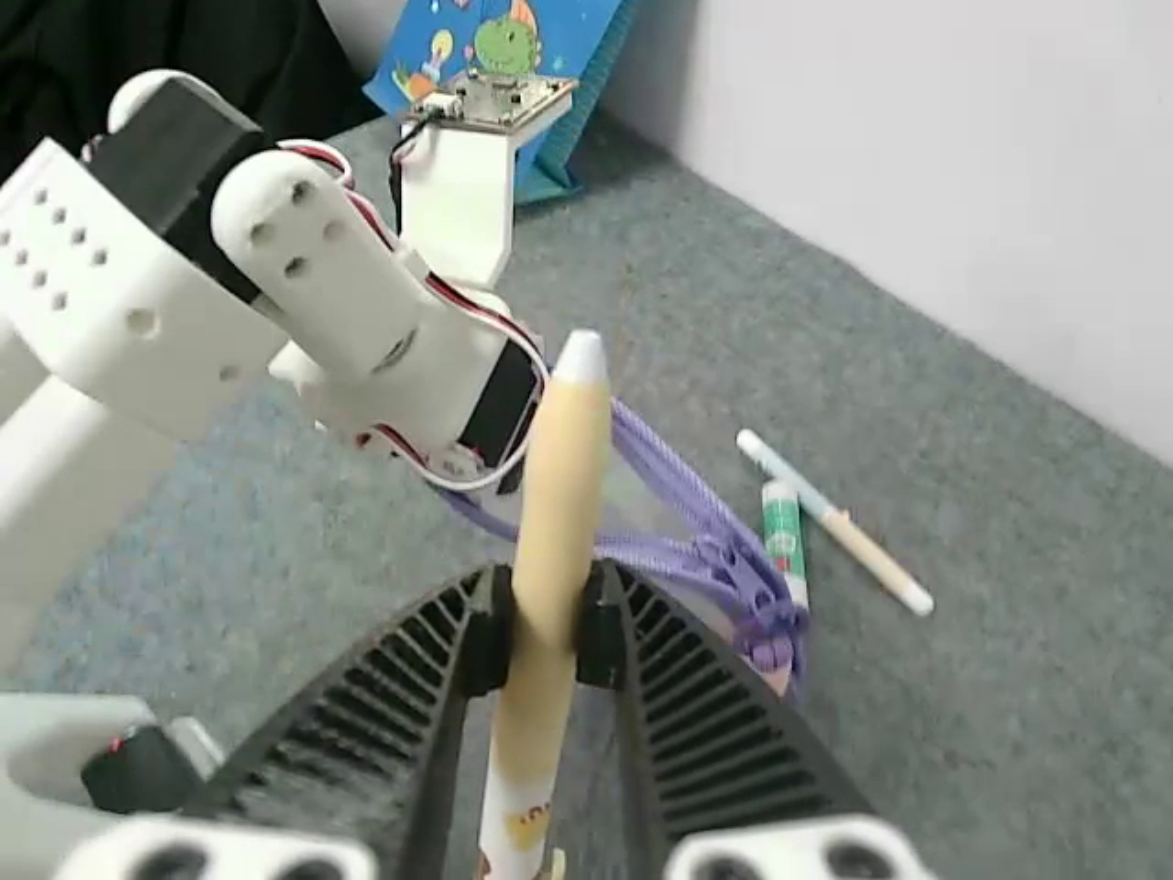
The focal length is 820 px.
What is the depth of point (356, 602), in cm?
42.0
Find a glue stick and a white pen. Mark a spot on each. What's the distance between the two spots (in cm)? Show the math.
Glue stick: pixel (779, 499), depth ≈ 44.8 cm
White pen: pixel (853, 539), depth ≈ 43.8 cm
Difference in the image plane ≈ 4.2 cm
Depth difference = 44.8 − 43.8 = 1.0 cm
Total distance = √(difference in the image plane² + depth difference²) = √(4.2² + 1.0²) = 4.3 cm
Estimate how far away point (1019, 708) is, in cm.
38.9
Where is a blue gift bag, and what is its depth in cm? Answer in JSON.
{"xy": [559, 37], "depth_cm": 57.9}
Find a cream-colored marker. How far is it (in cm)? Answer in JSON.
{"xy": [572, 422], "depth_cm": 11.5}
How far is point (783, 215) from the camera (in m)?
0.619
